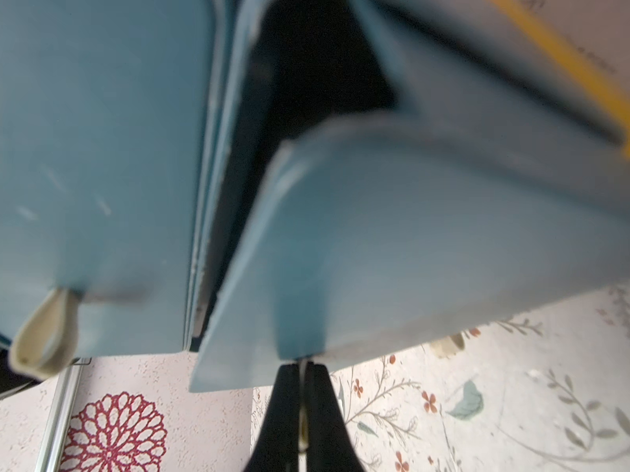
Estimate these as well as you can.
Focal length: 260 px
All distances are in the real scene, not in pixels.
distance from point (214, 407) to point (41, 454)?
31.4 centimeters
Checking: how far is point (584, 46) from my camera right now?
12.6 centimeters
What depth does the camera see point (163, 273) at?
6.9 centimeters
